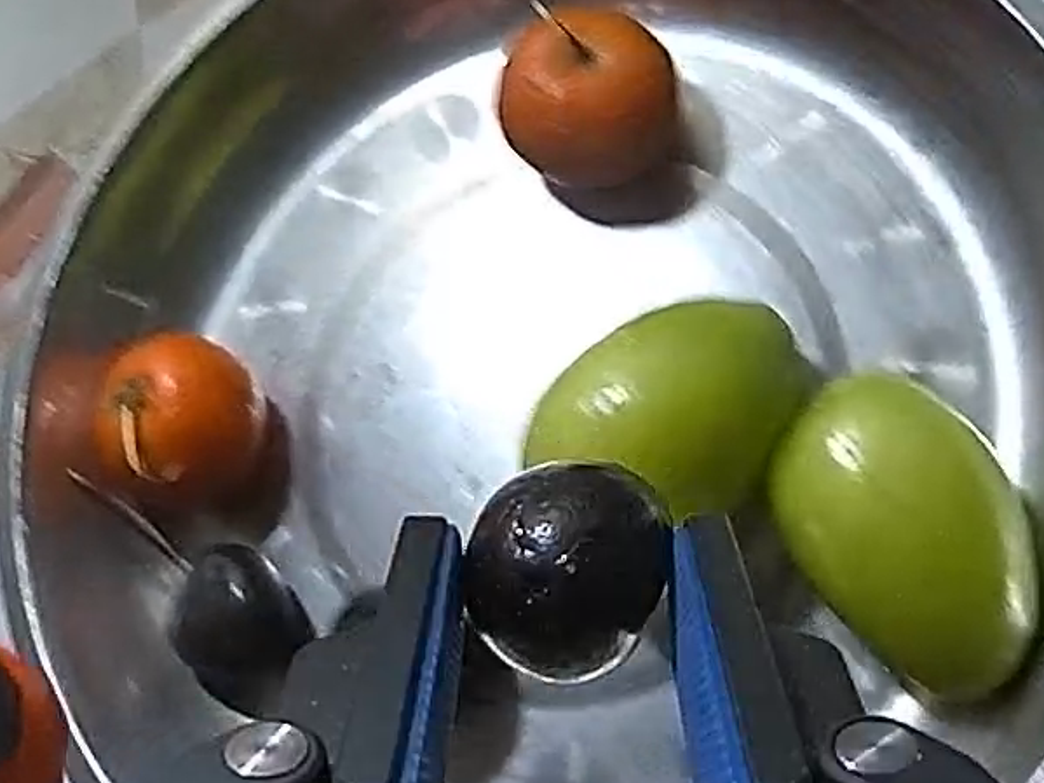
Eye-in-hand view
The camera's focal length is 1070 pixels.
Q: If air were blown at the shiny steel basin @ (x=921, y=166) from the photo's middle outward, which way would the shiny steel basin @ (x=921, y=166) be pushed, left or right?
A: right
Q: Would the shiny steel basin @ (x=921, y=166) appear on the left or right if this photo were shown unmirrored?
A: right
